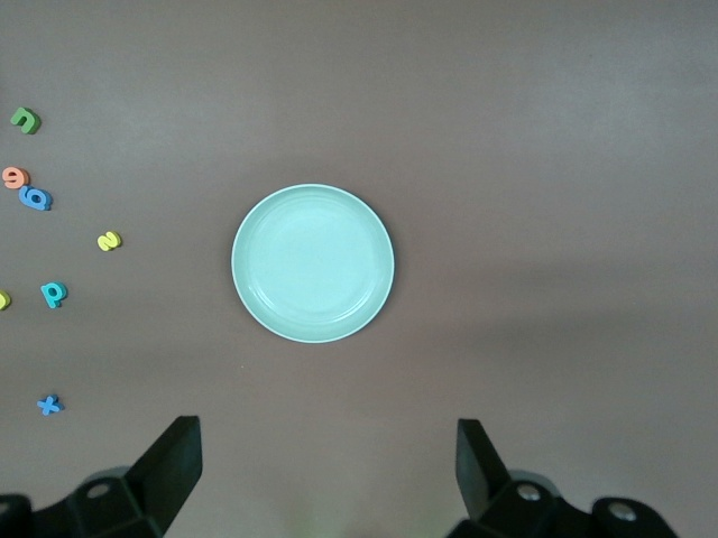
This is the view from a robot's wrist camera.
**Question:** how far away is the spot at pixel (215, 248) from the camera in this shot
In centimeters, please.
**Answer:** That's 55.3 cm.

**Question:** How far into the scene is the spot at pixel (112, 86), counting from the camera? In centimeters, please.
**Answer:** Around 51.0 cm.

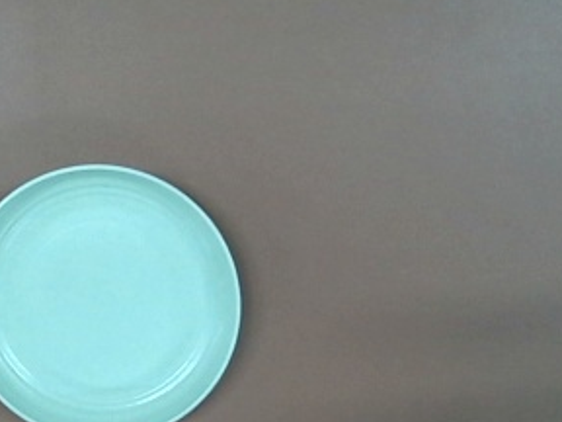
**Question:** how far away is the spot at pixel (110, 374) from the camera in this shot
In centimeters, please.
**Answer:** That's 54.1 cm.

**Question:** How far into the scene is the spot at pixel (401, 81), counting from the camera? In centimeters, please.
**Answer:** Around 55.7 cm.

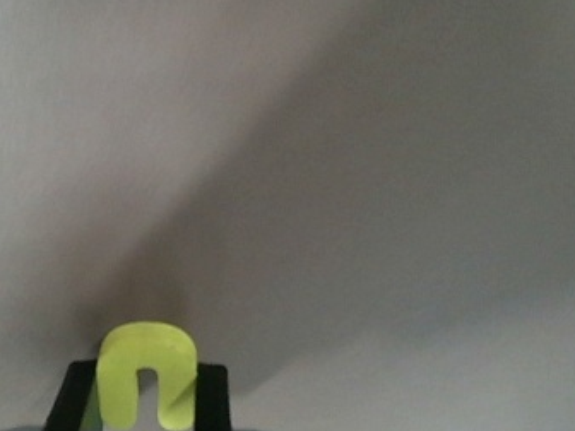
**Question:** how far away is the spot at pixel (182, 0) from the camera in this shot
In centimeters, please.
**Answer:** That's 13.9 cm.

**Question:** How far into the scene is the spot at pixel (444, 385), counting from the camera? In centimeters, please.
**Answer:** Around 18.8 cm.

